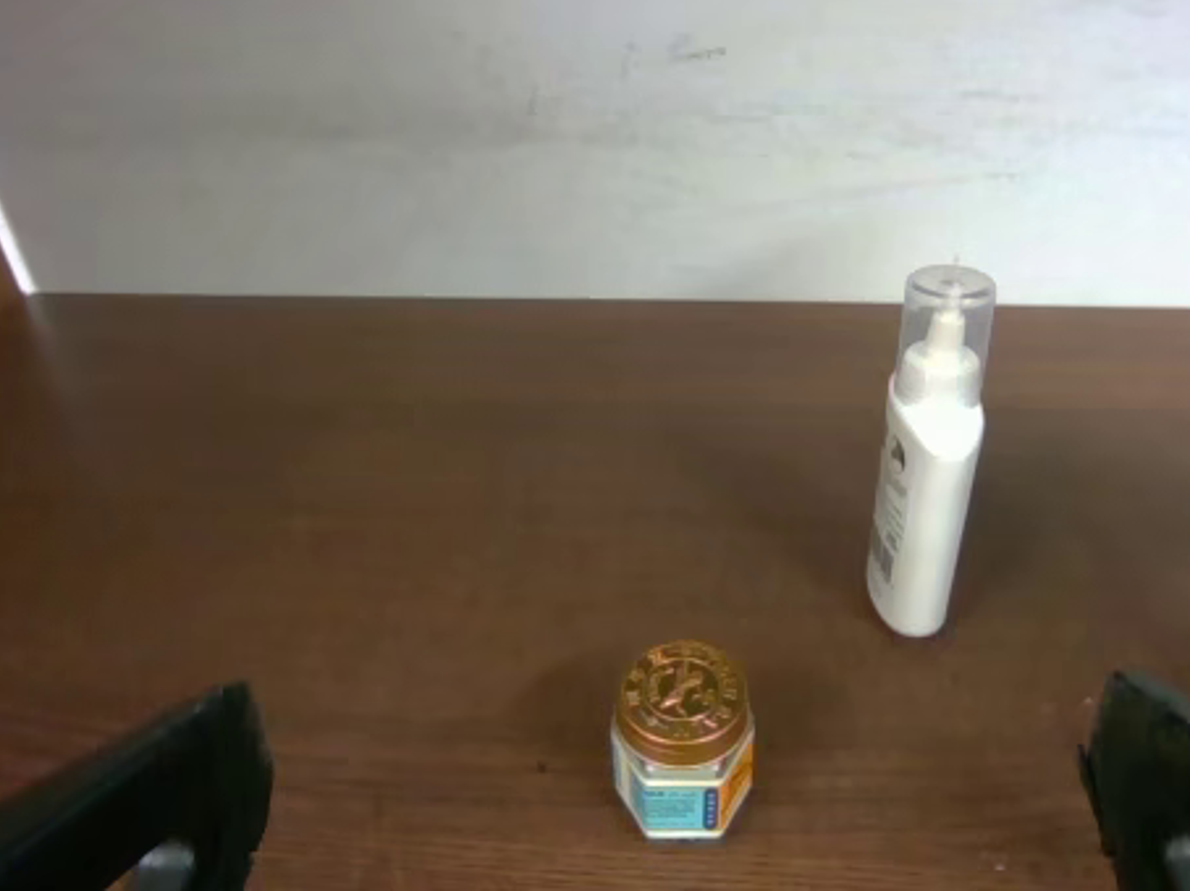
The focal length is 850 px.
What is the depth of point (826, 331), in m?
0.591
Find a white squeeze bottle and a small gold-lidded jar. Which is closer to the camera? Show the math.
White squeeze bottle: at (931, 446), depth ≈ 29.5 cm
Small gold-lidded jar: at (680, 735), depth ≈ 24.7 cm
Depths: 24.7 < 29.5
Answer: small gold-lidded jar
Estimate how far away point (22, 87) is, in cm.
59.7
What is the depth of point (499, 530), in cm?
40.4
